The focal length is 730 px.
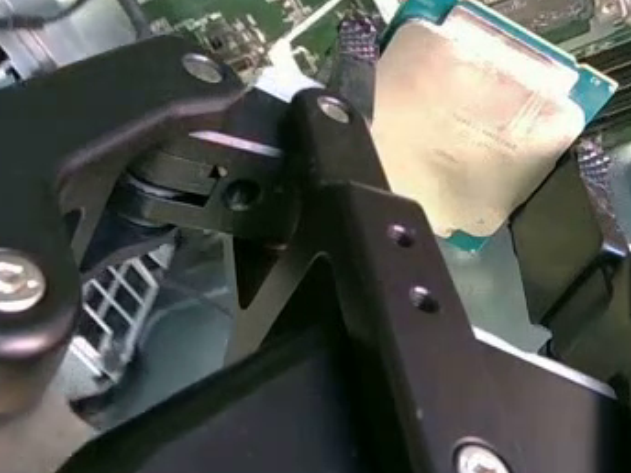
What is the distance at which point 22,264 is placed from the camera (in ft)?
0.221

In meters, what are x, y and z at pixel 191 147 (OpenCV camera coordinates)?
(-0.016, -0.012, 0.100)

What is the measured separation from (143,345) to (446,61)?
0.286 metres

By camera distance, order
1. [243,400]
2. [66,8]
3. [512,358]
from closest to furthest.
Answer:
1. [243,400]
2. [512,358]
3. [66,8]

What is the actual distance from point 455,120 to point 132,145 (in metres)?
0.071

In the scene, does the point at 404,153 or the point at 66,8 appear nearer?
the point at 404,153

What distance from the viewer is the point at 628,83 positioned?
0.286 meters

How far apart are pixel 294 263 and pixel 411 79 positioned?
0.181 ft

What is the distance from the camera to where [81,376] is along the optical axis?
32.1 centimetres

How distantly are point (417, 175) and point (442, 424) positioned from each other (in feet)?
0.296

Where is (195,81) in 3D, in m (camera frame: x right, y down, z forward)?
(-0.016, -0.021, 0.101)

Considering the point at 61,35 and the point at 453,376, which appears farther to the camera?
the point at 61,35

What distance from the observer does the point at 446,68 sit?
0.132 m

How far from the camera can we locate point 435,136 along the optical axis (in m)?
0.143

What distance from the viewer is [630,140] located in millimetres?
303

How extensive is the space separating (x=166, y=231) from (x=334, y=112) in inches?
1.18

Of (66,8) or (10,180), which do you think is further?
(66,8)

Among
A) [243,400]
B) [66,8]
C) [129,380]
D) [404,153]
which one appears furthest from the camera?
[129,380]

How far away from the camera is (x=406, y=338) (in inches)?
2.85

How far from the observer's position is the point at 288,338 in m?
0.079

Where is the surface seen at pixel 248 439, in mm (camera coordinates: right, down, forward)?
(-5, 17, 65)

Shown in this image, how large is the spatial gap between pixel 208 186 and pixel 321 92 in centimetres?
2.4

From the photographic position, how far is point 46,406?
0.228ft
